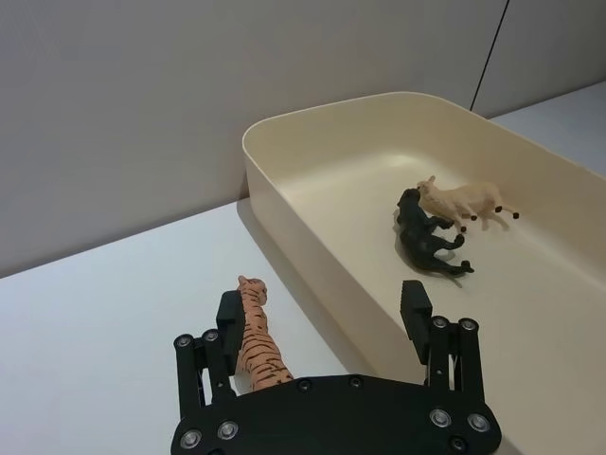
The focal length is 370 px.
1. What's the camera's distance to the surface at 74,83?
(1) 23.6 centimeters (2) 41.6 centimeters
1
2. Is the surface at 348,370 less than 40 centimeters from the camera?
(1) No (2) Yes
2
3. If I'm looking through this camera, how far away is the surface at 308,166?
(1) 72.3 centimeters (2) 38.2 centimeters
2
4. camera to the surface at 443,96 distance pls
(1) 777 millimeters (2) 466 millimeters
2
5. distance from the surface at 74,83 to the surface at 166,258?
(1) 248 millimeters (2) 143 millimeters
2
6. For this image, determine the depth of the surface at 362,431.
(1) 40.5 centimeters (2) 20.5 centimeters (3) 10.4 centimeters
3
